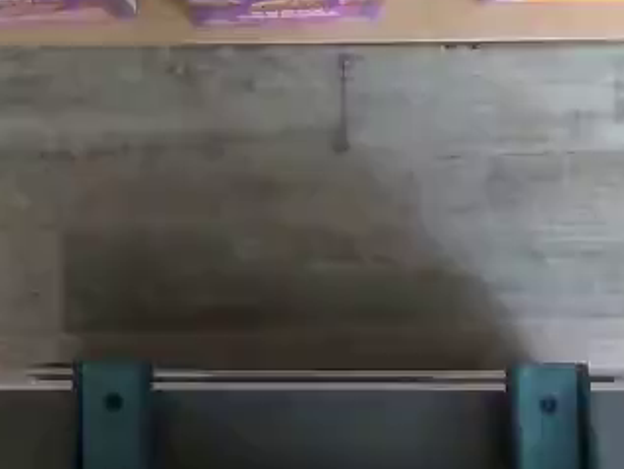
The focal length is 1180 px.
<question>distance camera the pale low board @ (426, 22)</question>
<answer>91.6 cm</answer>
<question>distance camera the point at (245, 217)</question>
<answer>98.9 cm</answer>
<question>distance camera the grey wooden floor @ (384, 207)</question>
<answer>99.0 cm</answer>
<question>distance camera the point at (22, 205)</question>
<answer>98.5 cm</answer>
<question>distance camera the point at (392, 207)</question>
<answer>99.1 cm</answer>
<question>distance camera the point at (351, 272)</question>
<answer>99.1 cm</answer>
